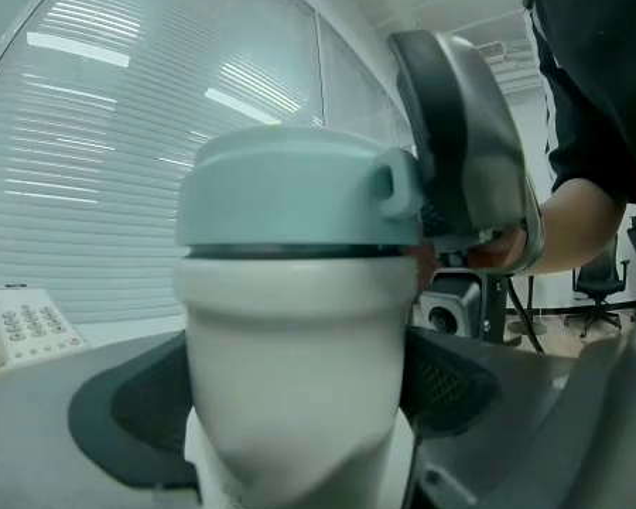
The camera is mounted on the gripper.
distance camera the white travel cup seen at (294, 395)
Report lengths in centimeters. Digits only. 4.9
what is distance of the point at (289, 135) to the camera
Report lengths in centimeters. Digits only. 4.3
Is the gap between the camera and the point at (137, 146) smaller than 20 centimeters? no
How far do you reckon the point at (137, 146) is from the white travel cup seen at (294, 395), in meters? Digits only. 0.563
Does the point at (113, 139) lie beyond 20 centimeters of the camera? yes
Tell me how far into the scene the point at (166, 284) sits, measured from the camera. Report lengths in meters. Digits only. 0.418
